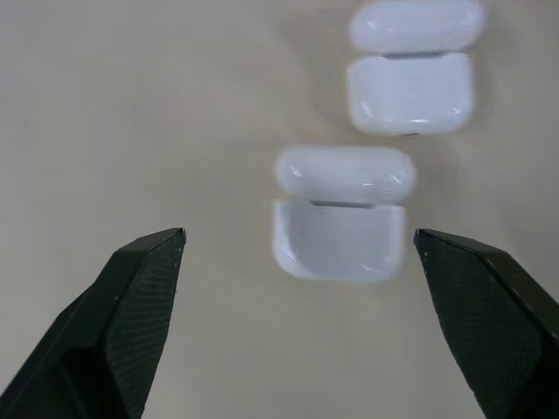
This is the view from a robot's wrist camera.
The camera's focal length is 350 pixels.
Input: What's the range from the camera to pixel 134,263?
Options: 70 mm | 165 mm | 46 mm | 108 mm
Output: 70 mm
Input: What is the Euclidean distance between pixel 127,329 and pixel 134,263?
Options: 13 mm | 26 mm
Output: 13 mm
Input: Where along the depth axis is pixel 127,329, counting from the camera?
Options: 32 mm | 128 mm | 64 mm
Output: 64 mm
